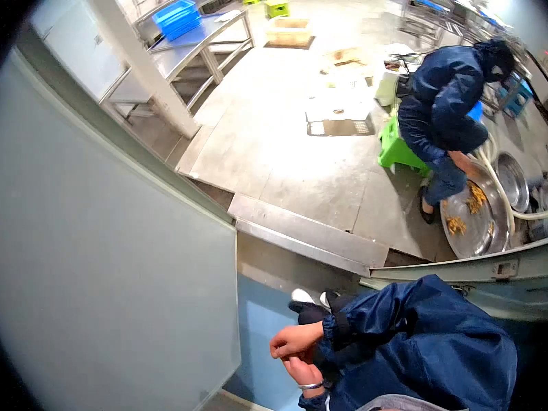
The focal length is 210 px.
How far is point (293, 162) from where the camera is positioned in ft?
4.246

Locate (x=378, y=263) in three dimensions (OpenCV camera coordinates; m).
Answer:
(0.571, 0.326, 1.032)

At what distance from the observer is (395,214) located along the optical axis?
43.33 inches

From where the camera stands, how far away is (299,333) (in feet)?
1.192

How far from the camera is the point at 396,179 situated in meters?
1.150

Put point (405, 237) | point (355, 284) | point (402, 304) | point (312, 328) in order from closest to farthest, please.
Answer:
point (402, 304) → point (312, 328) → point (405, 237) → point (355, 284)

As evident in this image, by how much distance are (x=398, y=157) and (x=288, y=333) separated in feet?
3.699

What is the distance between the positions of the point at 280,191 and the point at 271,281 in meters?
0.573

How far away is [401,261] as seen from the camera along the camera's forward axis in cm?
102.4

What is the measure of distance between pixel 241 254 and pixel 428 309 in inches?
47.20

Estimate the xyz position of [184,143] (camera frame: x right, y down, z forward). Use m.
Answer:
(-0.768, -0.520, 1.633)

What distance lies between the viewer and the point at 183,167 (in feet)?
4.660

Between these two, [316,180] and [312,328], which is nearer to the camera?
[312,328]

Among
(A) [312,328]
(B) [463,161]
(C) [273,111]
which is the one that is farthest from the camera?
(C) [273,111]

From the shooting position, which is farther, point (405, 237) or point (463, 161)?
point (405, 237)

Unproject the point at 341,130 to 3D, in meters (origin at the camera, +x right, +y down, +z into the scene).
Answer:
(0.455, -0.519, 1.330)

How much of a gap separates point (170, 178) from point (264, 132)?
86.2 cm

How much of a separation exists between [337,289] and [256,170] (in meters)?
0.906

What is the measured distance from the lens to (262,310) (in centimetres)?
131.3

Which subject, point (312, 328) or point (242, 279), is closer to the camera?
point (312, 328)

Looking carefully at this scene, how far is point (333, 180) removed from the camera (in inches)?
48.39

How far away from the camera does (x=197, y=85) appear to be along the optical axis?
2.046 meters

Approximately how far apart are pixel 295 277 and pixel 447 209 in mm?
1085
